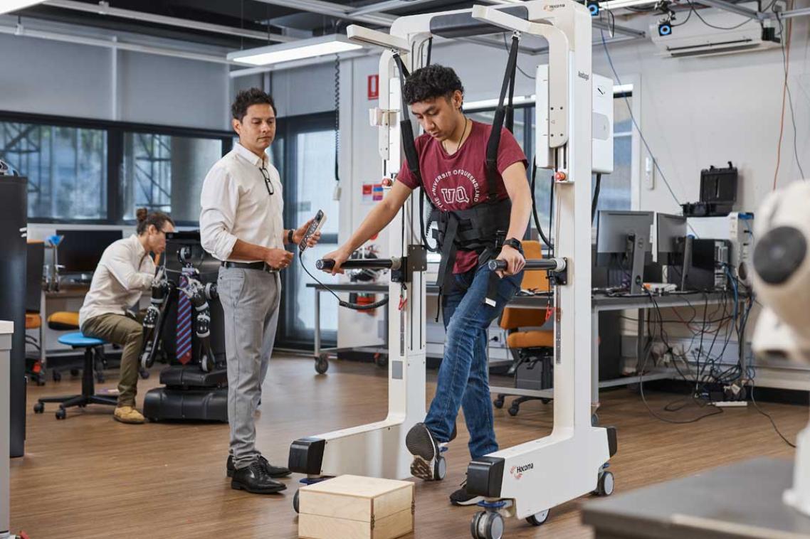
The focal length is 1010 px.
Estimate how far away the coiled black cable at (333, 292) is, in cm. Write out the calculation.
Opposite edges: (297, 254), (386, 304)
Physical size: about 43.2 cm
Size in pixels = sqrt((386 - 297)^2 + (304 - 254)^2) = 102 px
Depth = focal length * physical size / size in pixels = 1010 * 43.2 / 102 = 427.8 cm
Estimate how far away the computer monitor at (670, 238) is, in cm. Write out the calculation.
Opposite edges: (669, 213), (669, 263)
Physical size: about 34.4 cm
Size in pixels = 263 - 213 = 50 px
Depth = focal length * physical size / size in pixels = 1010 * 34.4 / 50 = 694.9 cm
